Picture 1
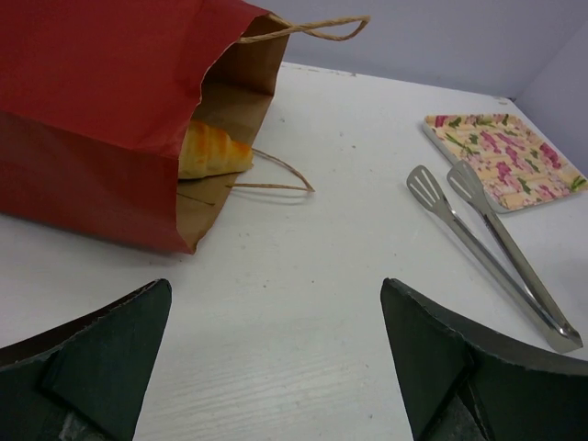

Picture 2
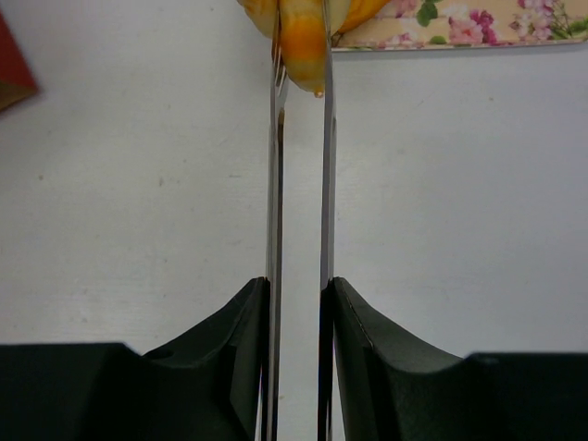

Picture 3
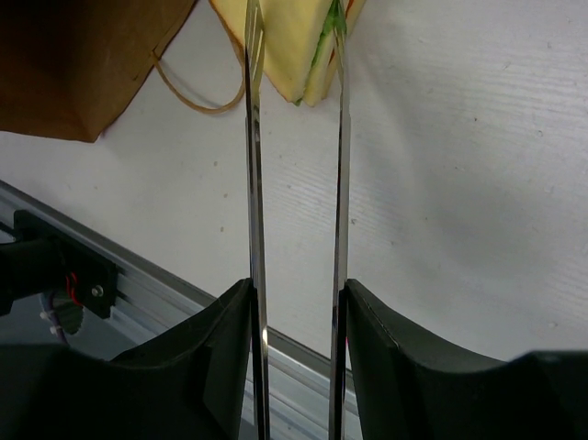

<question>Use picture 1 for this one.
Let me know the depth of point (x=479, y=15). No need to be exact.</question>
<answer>That's 67cm.</answer>
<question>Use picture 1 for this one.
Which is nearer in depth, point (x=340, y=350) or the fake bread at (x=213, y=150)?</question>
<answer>Point (x=340, y=350) is closest.</answer>
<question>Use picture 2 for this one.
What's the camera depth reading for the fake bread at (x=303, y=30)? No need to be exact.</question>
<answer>It's about 20cm away.</answer>
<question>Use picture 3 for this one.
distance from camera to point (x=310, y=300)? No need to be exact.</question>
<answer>Estimated at 29cm.</answer>
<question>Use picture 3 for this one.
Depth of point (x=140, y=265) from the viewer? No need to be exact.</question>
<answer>Approximately 38cm.</answer>
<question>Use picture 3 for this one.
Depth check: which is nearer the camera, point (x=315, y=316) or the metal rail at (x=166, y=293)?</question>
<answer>The nearer one is point (x=315, y=316).</answer>
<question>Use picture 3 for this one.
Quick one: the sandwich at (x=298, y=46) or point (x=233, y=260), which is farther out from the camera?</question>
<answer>I think point (x=233, y=260).</answer>
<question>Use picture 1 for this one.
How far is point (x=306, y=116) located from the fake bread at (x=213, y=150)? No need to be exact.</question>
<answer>Just about 21cm.</answer>
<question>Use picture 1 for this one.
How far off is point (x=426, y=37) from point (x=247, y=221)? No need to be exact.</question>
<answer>roughly 56cm</answer>
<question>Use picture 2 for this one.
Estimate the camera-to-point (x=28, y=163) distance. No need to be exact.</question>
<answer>31cm.</answer>
